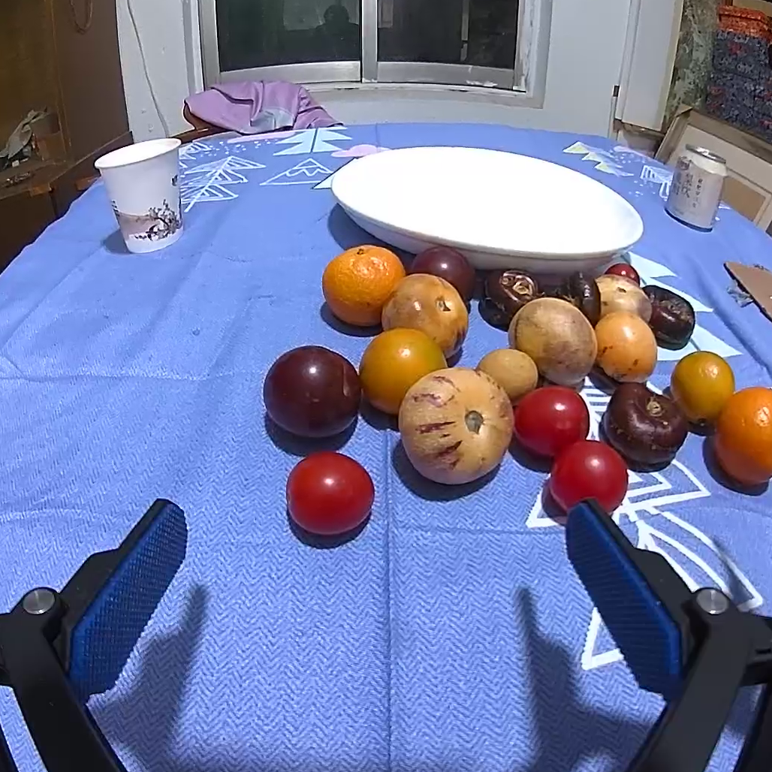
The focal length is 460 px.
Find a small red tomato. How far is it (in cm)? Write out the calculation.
Location: (330, 489)
Edges: (286, 493), (374, 493)
Size in the image = 374 - 286 = 88 px
True size ~ 3.0 cm
Depth = focal length * true size / size in the image = 460 * 3.0 / 88 = 15.7 cm
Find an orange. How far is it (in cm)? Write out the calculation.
Location: (363, 278)
Edges: (340, 319), (378, 246)
Size in the image = sqrt((378 - 340)**2 + (319 - 246)**2) = 82 px
True size ~ 4.5 cm
Depth = focal length * true size / size in the image = 460 * 4.5 / 82 = 25.2 cm
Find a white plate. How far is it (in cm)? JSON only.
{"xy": [509, 211], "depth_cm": 38.3}
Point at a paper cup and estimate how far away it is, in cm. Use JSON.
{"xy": [138, 173], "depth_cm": 29.3}
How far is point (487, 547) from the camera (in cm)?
15.6
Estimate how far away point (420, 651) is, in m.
0.126
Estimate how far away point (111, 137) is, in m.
1.106
